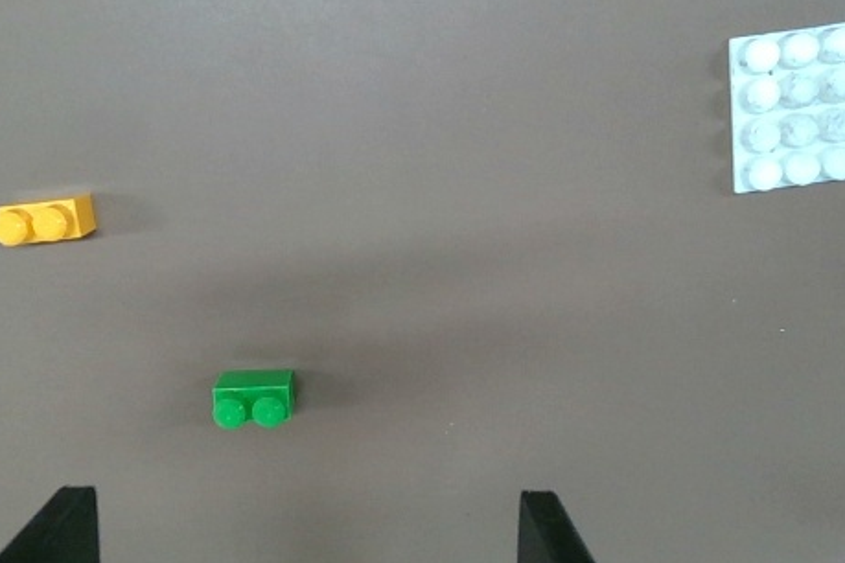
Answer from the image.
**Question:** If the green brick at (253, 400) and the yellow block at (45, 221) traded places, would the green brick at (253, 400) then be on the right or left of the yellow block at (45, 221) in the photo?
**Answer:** left

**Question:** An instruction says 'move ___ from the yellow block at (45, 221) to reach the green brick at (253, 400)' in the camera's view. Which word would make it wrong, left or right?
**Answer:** left

